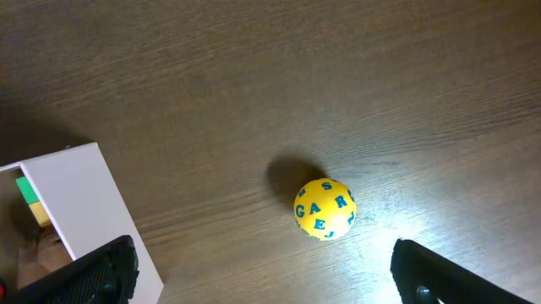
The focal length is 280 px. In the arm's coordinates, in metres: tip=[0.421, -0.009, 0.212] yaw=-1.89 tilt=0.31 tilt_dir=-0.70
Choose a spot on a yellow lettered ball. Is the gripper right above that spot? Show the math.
Yellow lettered ball: pixel (325, 207)
Where the gripper would land: (246, 154)
Error right in the picture ≈ 0.074 m
Error up in the picture ≈ -0.043 m
Picture right, in the arm's axes = (cos(yaw), sin(yaw)) = (cos(-1.89), sin(-1.89)) = (-0.314, -0.949)
Picture up, in the arm's axes = (-sin(yaw), cos(yaw)) = (0.949, -0.314)
Move = error right × picture right + error up × picture up = 0.074 × (-0.314, -0.949) + (-0.043) × (0.949, -0.314) = (-0.064, -0.057) m
Goal = tip + move = (0.421, -0.009) + (-0.064, -0.057) = (0.357, -0.066) m
Length of the move = √((-0.064)² + (-0.057)²) = 0.086 m
Lined up (within 0.02 m)? 0.086 ≥ 0.02, so no
